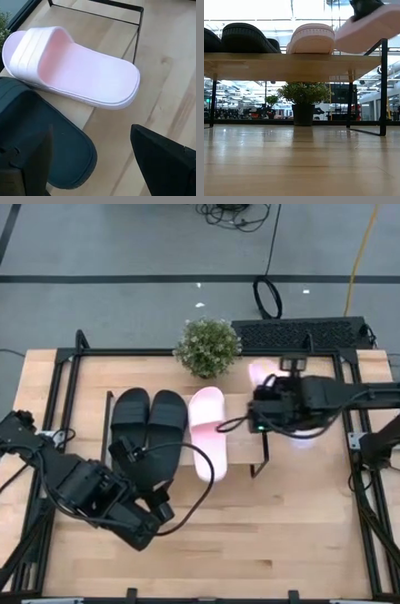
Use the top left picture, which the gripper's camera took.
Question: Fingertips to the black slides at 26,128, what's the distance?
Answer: 4.8in

